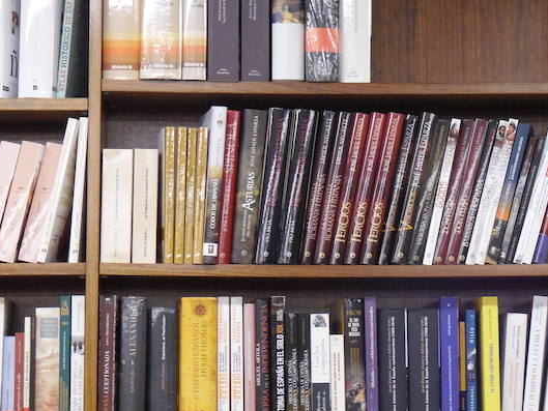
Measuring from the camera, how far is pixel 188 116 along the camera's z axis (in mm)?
2572

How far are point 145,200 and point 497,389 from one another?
2.74 feet

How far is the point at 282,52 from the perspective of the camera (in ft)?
7.61

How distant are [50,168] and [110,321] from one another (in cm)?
35

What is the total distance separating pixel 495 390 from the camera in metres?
2.29

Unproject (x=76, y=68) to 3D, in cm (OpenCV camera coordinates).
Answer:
(-42, -29, 237)

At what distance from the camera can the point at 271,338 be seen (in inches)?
90.9

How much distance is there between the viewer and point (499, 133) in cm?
234

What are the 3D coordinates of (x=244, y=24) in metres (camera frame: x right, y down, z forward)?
(-0.06, -0.38, 2.33)

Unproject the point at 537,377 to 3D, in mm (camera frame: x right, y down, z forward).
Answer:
(551, 361, 2297)

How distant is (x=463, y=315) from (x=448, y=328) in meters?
0.08

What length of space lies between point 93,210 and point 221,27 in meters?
0.47

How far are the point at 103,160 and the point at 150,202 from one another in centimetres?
13

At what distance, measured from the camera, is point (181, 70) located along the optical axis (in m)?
2.32

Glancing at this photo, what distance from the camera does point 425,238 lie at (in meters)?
2.32

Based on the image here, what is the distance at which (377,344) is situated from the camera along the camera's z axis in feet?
7.59

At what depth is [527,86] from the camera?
7.58ft

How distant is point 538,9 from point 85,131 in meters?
1.09
